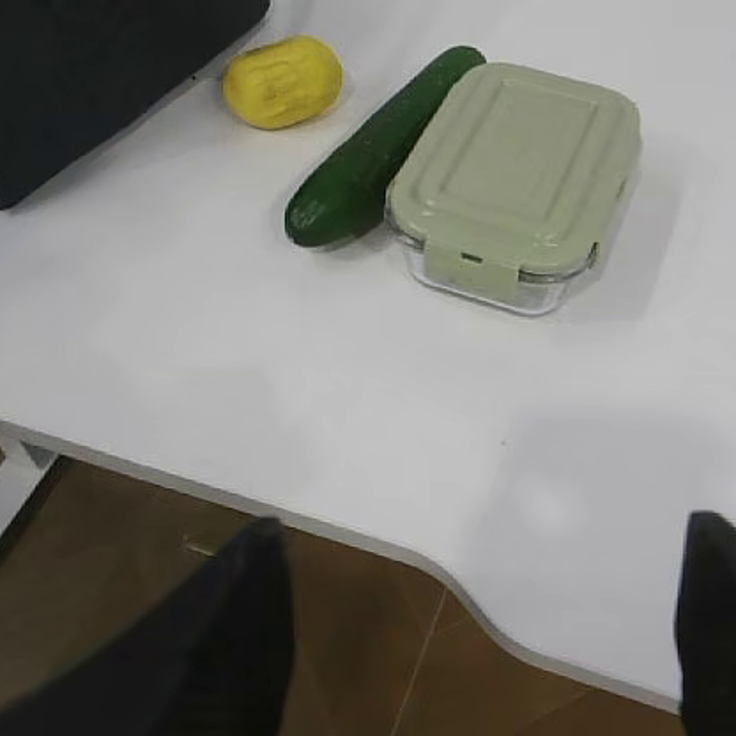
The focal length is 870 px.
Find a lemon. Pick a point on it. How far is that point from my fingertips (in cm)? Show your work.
Where the fingertips would meet: pixel (482, 574), depth ≈ 12.1 cm
Lemon: pixel (280, 84), depth ≈ 49.1 cm
Ahead = object depth - fingertip depth = 49.1 - 12.1 = 37.0 cm
Right of the fingertips ≈ -11.7 cm
Down from the fingertips ≈ -19.9 cm
Straight-line distance = √(ahead² + right² + down²) = √(37.0² + (-11.7)² + (-19.9)²) = 43.6 cm
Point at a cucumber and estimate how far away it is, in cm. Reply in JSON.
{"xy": [338, 202], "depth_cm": 43.7}
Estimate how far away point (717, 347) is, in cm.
43.5
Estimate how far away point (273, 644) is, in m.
0.107
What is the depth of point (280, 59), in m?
0.491
